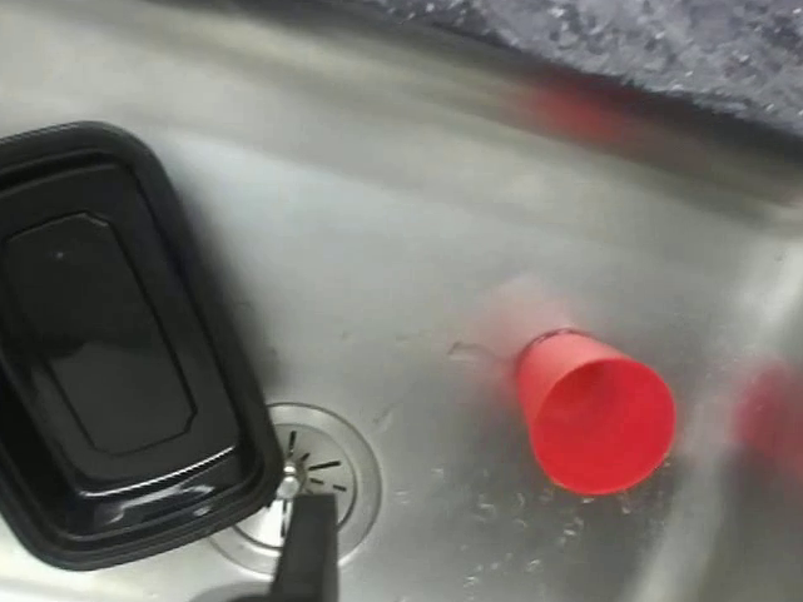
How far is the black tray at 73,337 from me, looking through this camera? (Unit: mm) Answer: 503 mm
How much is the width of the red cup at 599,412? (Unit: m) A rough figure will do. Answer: 0.07 m
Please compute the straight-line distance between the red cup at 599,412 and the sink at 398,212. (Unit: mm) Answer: 154 mm
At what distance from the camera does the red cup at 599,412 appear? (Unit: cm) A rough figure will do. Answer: 47 cm
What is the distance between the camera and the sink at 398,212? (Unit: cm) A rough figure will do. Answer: 50 cm
